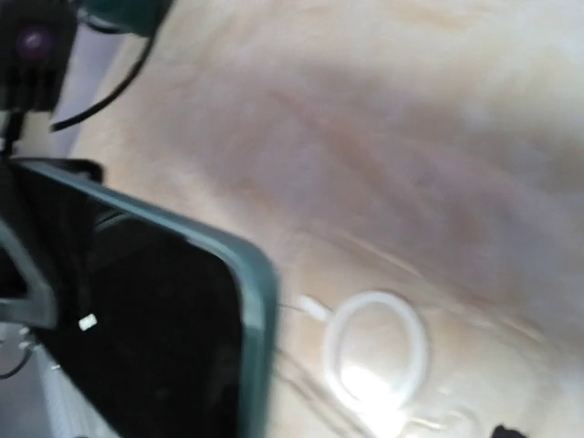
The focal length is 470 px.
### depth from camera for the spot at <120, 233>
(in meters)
From the viewpoint of this photo, the spot at <120, 233> is 0.105 m away.

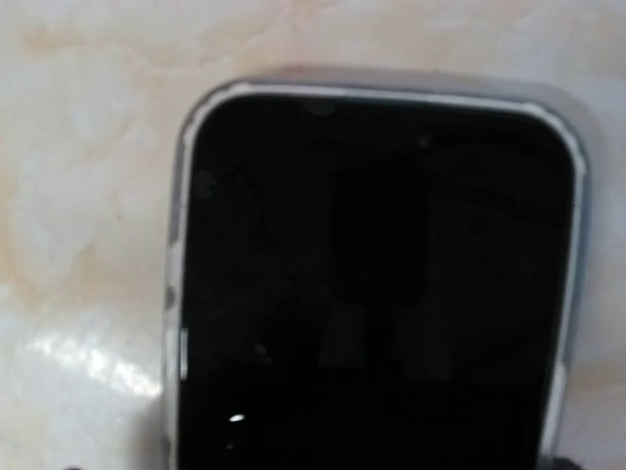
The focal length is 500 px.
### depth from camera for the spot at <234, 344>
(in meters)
From the viewpoint of this photo, the spot at <234, 344> is 0.096 m away.

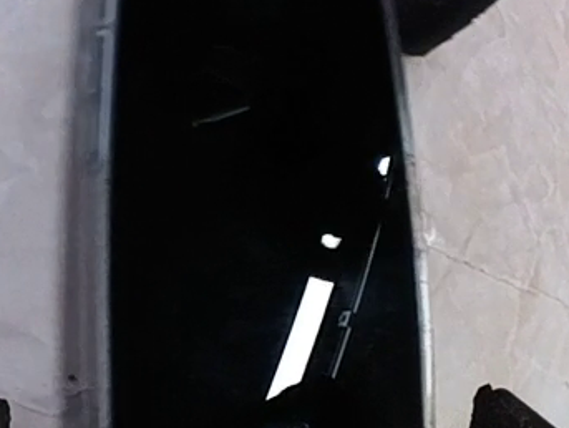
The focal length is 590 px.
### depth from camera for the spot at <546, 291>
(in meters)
From the viewpoint of this photo, the spot at <546, 291> is 0.167 m away.

